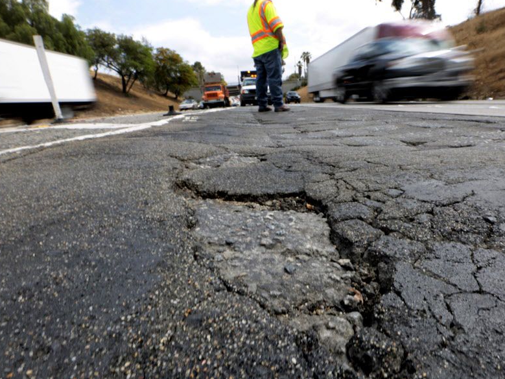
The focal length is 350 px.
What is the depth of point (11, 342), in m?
1.268
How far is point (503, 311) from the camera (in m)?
1.305
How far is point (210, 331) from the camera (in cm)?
128.3
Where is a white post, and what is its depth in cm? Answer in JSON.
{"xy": [47, 74], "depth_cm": 400.2}
